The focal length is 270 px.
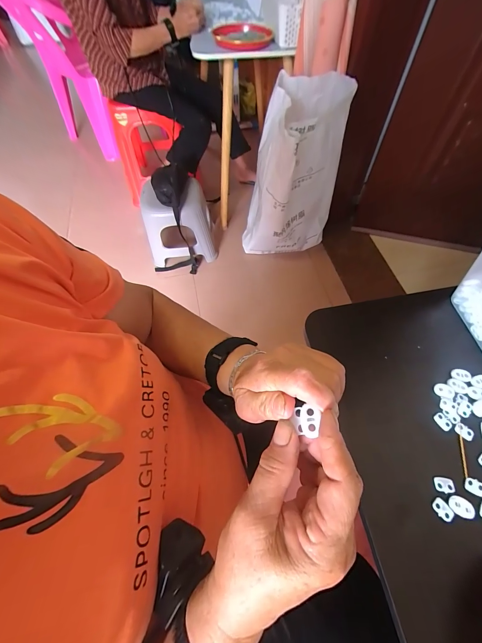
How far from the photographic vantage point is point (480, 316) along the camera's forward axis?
31.9cm

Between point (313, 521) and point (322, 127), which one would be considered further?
point (322, 127)

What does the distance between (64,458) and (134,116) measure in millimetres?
1554

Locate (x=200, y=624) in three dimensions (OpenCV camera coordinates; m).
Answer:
(-0.022, 0.189, 0.181)

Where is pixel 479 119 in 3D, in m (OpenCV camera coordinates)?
(0.914, -0.771, 0.906)

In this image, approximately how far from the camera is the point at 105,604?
6.79 inches

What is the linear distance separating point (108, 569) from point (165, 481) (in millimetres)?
60

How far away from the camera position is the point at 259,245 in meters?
1.343

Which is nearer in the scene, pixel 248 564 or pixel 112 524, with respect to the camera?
pixel 248 564

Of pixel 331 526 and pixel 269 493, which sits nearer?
pixel 331 526

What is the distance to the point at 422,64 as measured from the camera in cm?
86.1

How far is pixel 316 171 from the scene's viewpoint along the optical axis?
1.045m

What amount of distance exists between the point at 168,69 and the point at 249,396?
1.664m

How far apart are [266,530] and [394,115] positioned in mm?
1437

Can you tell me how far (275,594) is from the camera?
15.4 centimetres

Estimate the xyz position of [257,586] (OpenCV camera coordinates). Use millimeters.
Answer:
(12, 146, 156)

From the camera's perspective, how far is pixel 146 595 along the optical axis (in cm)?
19.3

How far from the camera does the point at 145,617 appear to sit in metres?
0.192

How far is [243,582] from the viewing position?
16.0cm

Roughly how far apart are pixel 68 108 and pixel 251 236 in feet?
4.995

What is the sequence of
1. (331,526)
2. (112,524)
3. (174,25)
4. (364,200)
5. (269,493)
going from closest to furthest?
(331,526)
(269,493)
(112,524)
(174,25)
(364,200)

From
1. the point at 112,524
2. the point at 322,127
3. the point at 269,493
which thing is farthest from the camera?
the point at 322,127
